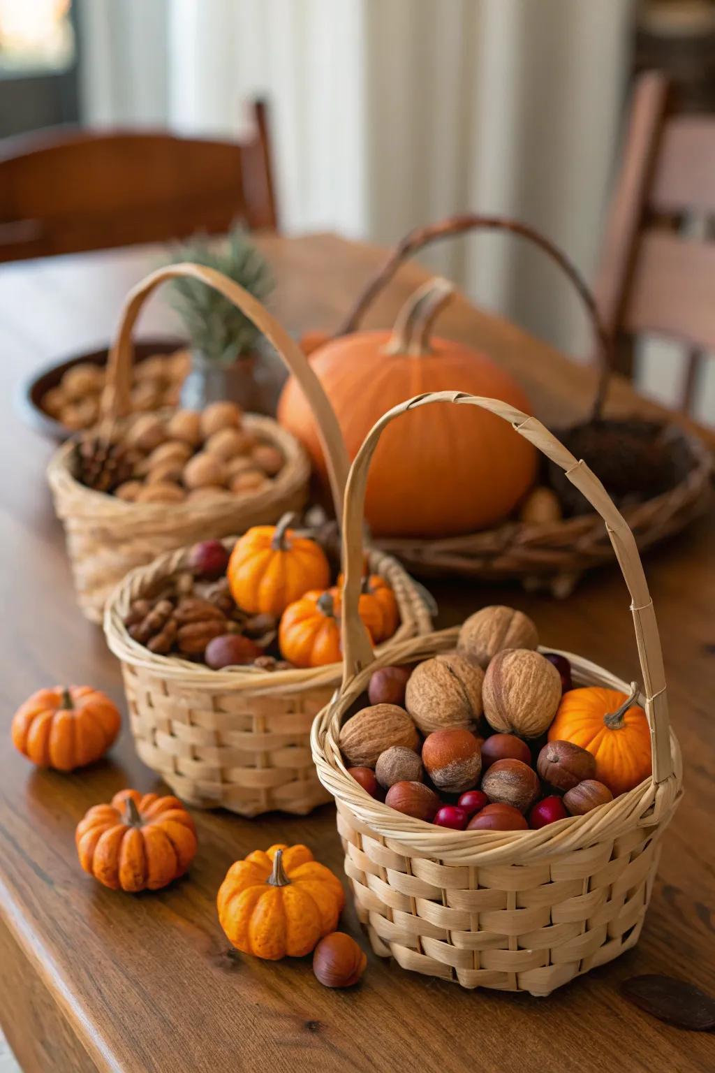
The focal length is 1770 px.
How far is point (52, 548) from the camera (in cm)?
124.3
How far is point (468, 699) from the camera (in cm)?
86.2
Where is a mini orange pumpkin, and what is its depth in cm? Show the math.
Position in the image: (278, 902)
Edges: (218, 918), (341, 886)
Size in the image = sqrt((341 - 218)**2 + (918 - 886)**2) = 127 px
Actual size ~ 6.1 cm
Distance = focal length * actual size / size in the image = 1770 * 6.1 / 127 = 85.0 cm
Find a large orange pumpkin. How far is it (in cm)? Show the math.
Position in the image: (424, 439)
Edges: (345, 336), (500, 520)
Size in the image = sqrt((500 - 345)**2 + (520 - 336)**2) = 241 px
Actual size ~ 16.3 cm
Distance = focal length * actual size / size in the image = 1770 * 16.3 / 241 = 119.7 cm
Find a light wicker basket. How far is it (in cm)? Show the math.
Position in the image: (500, 872)
Edges: (478, 400), (512, 988)
Size in the image = sqrt((512 - 478)**2 + (988 - 400)**2) = 589 px
Actual size ~ 27.0 cm
Distance = focal length * actual size / size in the image = 1770 * 27.0 / 589 = 81.1 cm
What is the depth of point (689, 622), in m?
1.13
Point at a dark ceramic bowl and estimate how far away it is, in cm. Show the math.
Position in the image: (59, 370)
Edges: (20, 413), (181, 340)
Size in the image = sqrt((181 - 20)**2 + (413 - 340)**2) = 177 px
Actual size ~ 13.5 cm
Distance = focal length * actual size / size in the image = 1770 * 13.5 / 177 = 135.0 cm
